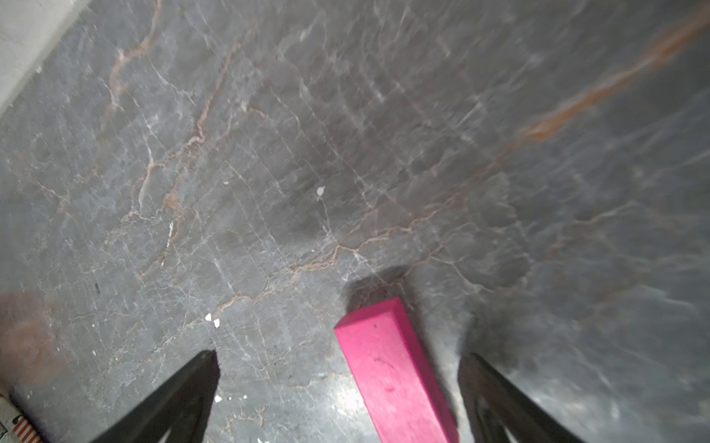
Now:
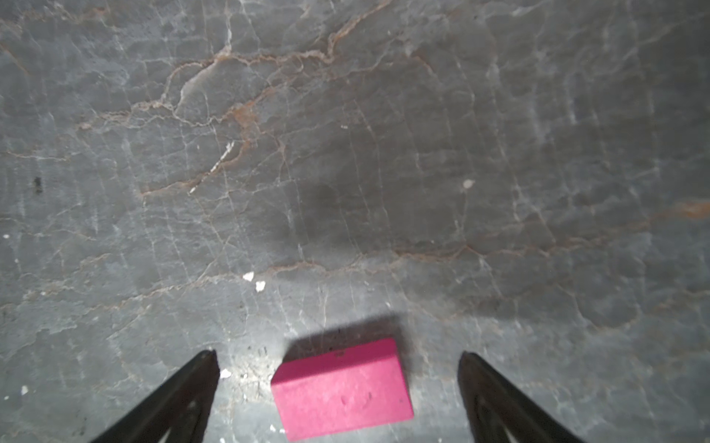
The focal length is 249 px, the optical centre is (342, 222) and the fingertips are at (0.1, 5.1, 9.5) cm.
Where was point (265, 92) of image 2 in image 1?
[177, 180]
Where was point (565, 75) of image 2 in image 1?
[359, 63]
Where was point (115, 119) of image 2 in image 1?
[116, 232]
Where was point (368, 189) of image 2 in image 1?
[255, 224]
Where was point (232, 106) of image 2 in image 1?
[164, 197]
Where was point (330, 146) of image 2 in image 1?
[222, 200]
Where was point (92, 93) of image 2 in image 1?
[103, 220]
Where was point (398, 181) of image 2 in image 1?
[272, 210]
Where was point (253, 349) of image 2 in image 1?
[227, 375]
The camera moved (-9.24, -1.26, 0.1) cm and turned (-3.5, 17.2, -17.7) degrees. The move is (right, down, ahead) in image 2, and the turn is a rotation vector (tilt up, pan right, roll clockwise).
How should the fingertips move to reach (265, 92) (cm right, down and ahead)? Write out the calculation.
In image 1: (177, 180)
Lens distortion: small
Corrected for the turn = (177, 180) rotated by (3.5, -17.2, 17.7) degrees = (67, 71)
Parallax in x = 67 − 265 = -198 px
Pixels from centre = 67 − 342 = -275 px
Depth = (focal length × move right − pixels from centre × move ahead) / parallax = (249 × (-9.24) − (-275) × 0.1) / (-198) = (-2300.76 − (-27.5)) / (-198) = -2273.26 / (-198) = 11.5 cm
Right of the camera ≈ -3.5 cm
Down from the camera ≈ -5.6 cm
Offset = (right, down, depth) − fingertips = (-3.5, -5.6, 11.5) − (0.1, 5.1, 9.5) = (-3.6, -10.7, 2.0) cm
Between the fingers? no
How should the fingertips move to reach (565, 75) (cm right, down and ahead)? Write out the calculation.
In image 1: (359, 63)
Lens distortion: small
Corrected for the turn = (359, 63) rotated by (3.5, -17.2, 17.7) degrees = (336, 43)
Parallax in x = 336 − 565 = -229 px
Pixels from centre = 336 − 342 = -6 px
Depth = (focal length × move right − pixels from centre × move ahead) / parallax = (249 × (-9.24) − (-6) × 0.1) / (-229) = (-2300.76 − (-0.6)) / (-229) = -2300.16 / (-229) = 10.0 cm
Right of the camera ≈ 9.0 cm
Down from the camera ≈ -5.5 cm
Offset = (right, down, depth) − fingertips = (9.0, -5.5, 10.0) − (0.1, 5.1, 9.5) = (8.9, -10.6, 0.5) cm
Between the fingers? no
